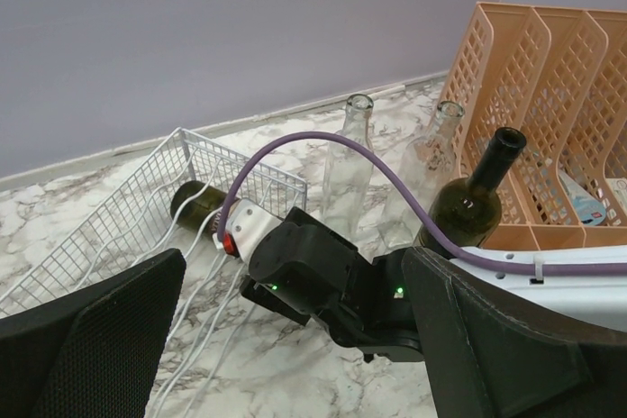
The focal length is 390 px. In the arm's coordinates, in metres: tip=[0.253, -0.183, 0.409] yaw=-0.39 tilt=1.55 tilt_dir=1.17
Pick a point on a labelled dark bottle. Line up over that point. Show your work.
Labelled dark bottle: at (465, 210)
Going straight down, the gripper lands: below the image
Offset right in the image: about 0.184 m
Offset up in the image: about 0.174 m
Image right, in the arm's axes = (cos(yaw), sin(yaw)) = (cos(-0.39), sin(-0.39)) = (0.925, -0.380)
Image up, in the arm's axes = (-sin(yaw), cos(yaw)) = (0.380, 0.925)
Move = offset right * image right + offset up * image up = 0.184 * (0.925, -0.380) + 0.174 * (0.380, 0.925) = (0.236, 0.091) m
Target = tip + move = (0.253, -0.183) + (0.236, 0.091) = (0.489, -0.092) m
Distance to move = sqrt(0.236^2 + 0.091^2) = 0.253 m
Lined up to begin with (within 0.02 m)? 0.253 >= 0.02, so no
